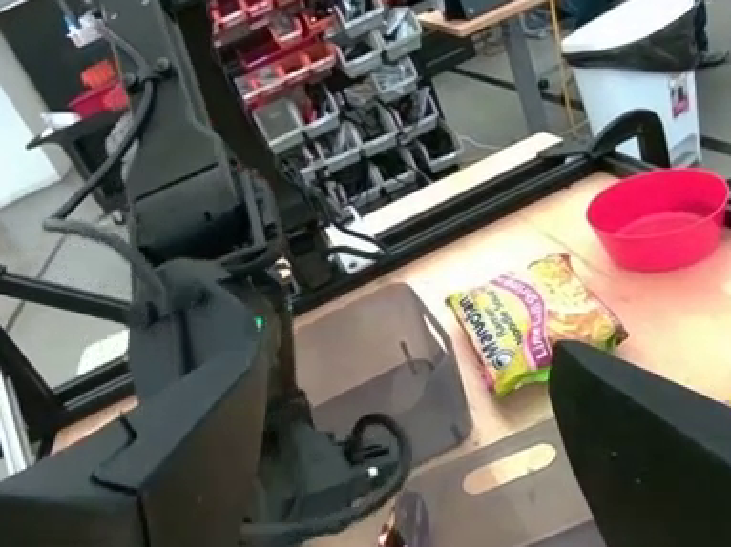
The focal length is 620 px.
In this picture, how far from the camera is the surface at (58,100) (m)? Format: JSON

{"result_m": 4.364}

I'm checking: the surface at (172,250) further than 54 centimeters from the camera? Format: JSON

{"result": false}

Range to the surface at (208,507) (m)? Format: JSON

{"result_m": 0.076}

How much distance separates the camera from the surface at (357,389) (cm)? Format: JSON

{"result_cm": 57.2}

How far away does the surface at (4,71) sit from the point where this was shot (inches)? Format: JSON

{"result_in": 184.1}

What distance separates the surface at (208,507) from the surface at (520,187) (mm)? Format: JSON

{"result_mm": 721}

